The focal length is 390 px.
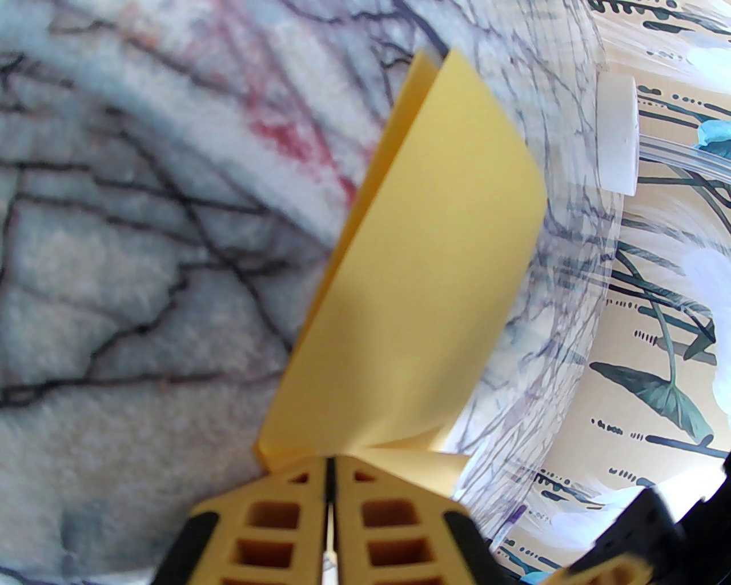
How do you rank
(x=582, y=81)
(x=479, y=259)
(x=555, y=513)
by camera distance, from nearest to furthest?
(x=479, y=259) < (x=582, y=81) < (x=555, y=513)

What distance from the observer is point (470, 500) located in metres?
0.230

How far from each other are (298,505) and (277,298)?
42 millimetres

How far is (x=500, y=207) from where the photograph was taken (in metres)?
0.120

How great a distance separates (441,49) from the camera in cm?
8.1

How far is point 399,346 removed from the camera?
0.323 feet

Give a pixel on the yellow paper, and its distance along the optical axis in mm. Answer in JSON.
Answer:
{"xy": [422, 244], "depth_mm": 94}

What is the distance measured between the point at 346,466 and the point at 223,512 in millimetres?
31

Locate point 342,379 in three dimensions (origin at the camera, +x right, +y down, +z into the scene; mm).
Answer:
(3, 23, 87)

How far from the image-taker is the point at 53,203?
3.9cm

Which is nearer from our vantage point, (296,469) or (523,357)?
(296,469)

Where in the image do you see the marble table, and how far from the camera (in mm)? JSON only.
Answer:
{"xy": [113, 286], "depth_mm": 48}

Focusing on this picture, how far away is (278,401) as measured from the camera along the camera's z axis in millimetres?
76

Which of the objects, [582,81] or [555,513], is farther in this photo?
[555,513]

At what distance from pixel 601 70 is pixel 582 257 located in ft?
0.611

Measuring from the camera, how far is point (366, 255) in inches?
3.21

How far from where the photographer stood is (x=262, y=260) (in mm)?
65

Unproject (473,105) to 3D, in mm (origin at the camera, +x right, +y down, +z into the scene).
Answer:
(41, -50, 95)

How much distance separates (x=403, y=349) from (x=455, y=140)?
0.058 m
